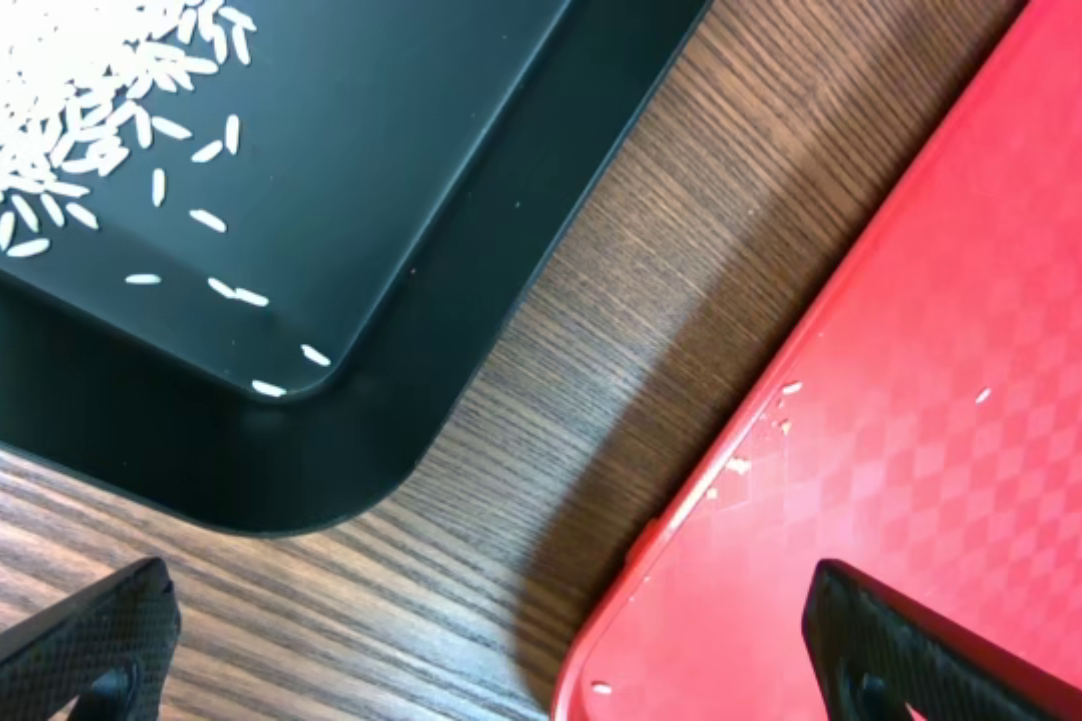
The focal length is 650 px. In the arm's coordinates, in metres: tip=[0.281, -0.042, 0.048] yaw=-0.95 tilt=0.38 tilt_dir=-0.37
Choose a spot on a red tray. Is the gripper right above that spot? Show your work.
Red tray: pixel (920, 457)
Where the gripper would land: (409, 442)
Gap right in the image ≈ 0.163 m
Gap up in the image ≈ -0.022 m
Image right, in the arm's axes = (cos(yaw), sin(yaw)) = (cos(-0.95), sin(-0.95)) = (0.582, -0.813)
Image up, in the arm's axes = (-sin(yaw), cos(yaw)) = (0.813, 0.582)
Move = gap right × image right + gap up × image up = 0.163 × (0.582, -0.813) + (-0.022) × (0.813, 0.582) = (0.077, -0.145) m
New position = tip + move = (0.281, -0.042) + (0.077, -0.145) = (0.358, -0.187) m
Length of the move = √(0.077² + (-0.145)²) = 0.164 m
Lined up (within 0.02 m)? 0.164 ≥ 0.02, so no
